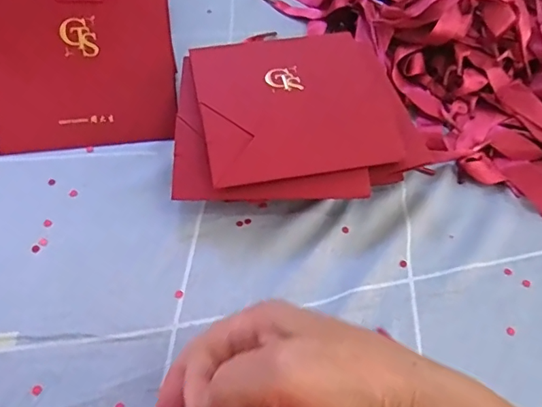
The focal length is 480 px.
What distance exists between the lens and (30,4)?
38.0 centimetres

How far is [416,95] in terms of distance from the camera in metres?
0.45

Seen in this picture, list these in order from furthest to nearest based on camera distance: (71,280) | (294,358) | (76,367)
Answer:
1. (71,280)
2. (76,367)
3. (294,358)

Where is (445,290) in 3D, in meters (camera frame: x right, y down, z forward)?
(0.123, 0.061, 0.339)

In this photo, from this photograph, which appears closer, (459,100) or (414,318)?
(414,318)

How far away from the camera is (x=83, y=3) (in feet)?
1.27

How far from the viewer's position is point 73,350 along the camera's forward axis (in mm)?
292

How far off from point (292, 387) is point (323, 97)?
0.784 feet

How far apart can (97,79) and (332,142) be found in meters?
0.20

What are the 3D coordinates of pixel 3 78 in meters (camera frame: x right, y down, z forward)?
(-0.210, -0.098, 0.379)

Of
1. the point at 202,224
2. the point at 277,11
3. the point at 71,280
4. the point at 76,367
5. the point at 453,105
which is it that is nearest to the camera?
the point at 76,367

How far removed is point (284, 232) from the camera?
0.35 metres

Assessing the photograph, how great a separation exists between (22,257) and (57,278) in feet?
0.10

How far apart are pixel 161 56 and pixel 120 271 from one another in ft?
0.61

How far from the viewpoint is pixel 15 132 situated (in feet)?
1.24

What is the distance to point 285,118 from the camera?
1.168 ft

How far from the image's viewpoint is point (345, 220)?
36.2cm

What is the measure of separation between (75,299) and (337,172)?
7.71 inches

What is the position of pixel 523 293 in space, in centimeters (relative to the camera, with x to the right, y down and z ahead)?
(18.1, 6.4, 34.5)

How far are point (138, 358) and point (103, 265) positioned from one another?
0.233ft

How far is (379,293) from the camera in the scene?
0.33 metres

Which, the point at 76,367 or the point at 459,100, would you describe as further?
the point at 459,100

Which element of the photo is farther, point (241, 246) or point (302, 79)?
point (302, 79)
